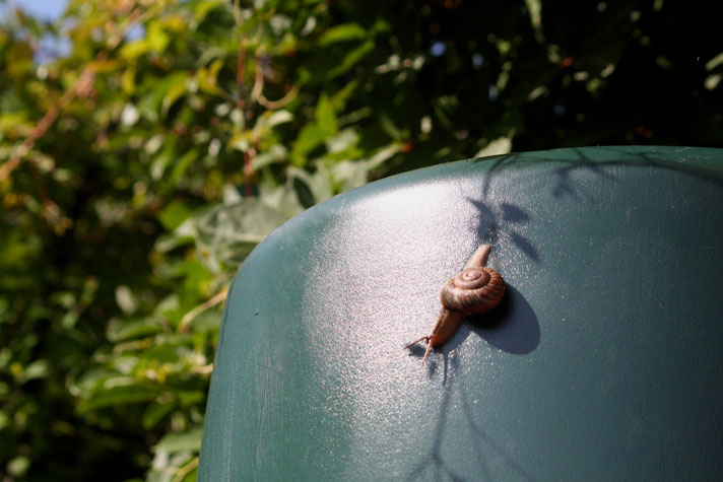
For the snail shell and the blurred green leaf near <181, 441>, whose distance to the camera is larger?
blurred green leaf
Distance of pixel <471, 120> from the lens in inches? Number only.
32.7
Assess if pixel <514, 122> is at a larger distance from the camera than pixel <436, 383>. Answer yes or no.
Yes
